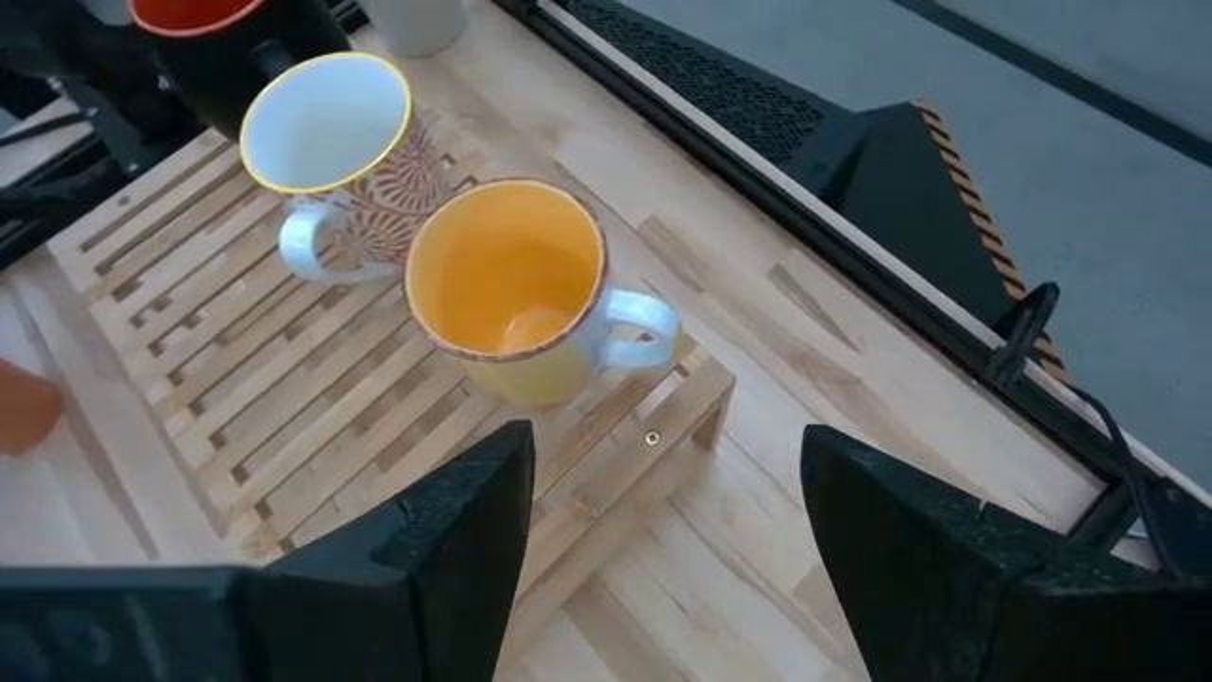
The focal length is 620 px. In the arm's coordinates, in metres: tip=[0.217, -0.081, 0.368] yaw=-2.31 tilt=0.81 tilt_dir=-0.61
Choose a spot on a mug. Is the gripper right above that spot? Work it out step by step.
Mug: pixel (338, 150)
Spot straight below the gripper: (699, 589)
Error right in the picture ≈ -0.176 m
Error up in the picture ≈ 0.199 m
Picture right, in the arm's axes = (cos(yaw), sin(yaw)) = (cos(-2.31), sin(-2.31)) = (-0.674, -0.739)
Picture up, in the arm's axes = (-sin(yaw), cos(yaw)) = (0.739, -0.674)
Move = error right · picture right + error up · picture up = -0.176 · (-0.674, -0.739) + 0.199 · (0.739, -0.674) = (0.266, -0.004) m
Target = tip + move = (0.217, -0.081) + (0.266, -0.004) = (0.483, -0.085) m
Length of the move = √(0.266² + (-0.004)²) = 0.266 m
Lined up (within 0.02 m)? 0.266 ≥ 0.02, so no
